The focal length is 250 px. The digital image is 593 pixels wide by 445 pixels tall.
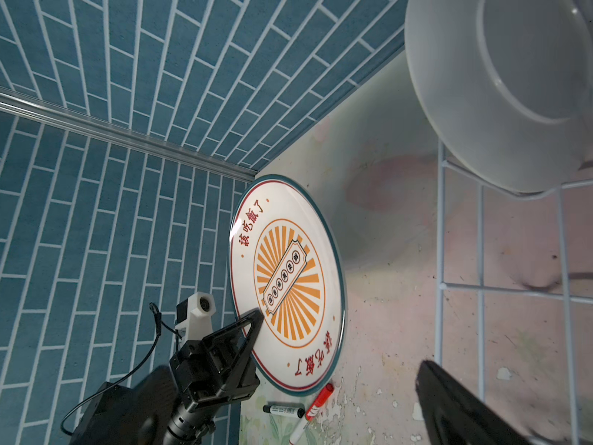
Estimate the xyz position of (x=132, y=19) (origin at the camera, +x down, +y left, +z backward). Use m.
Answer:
(-0.287, 0.249, -0.386)

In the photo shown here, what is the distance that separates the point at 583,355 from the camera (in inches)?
7.63

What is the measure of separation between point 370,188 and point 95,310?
0.632 metres

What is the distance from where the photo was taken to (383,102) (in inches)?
16.03

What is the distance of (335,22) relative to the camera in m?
0.389

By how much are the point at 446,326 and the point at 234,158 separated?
2.183 feet

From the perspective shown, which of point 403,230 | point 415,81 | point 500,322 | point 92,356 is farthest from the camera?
point 92,356

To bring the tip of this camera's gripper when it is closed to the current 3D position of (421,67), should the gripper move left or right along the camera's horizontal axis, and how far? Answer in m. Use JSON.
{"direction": "right", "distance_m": 0.083}

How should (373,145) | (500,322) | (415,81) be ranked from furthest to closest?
1. (373,145)
2. (500,322)
3. (415,81)

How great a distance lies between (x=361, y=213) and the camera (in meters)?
0.405

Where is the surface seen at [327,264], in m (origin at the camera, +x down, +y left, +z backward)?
(0.034, -0.026, -0.210)

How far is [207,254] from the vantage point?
711mm

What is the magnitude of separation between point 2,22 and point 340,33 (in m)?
0.524

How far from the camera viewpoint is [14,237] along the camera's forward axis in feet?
1.639

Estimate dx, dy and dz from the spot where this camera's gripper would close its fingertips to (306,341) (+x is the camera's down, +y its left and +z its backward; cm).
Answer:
(5.2, -1.2, -14.1)

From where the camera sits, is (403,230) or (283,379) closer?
(283,379)

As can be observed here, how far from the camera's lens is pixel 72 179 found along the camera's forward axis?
57.5 cm

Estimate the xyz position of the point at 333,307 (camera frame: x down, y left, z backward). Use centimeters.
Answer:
(6.6, -3.0, -20.3)

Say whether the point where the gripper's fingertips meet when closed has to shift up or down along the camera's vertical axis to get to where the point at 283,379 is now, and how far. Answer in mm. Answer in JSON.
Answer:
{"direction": "down", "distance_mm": 90}

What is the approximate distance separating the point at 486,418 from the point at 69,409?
0.737 meters

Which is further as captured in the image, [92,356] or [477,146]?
[92,356]

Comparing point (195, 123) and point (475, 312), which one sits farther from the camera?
point (195, 123)

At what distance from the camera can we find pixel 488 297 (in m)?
0.250

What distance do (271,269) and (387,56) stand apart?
0.392 meters

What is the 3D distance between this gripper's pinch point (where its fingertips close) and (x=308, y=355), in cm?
14.7

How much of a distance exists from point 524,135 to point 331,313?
178 millimetres

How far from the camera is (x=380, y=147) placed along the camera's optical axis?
39.5cm
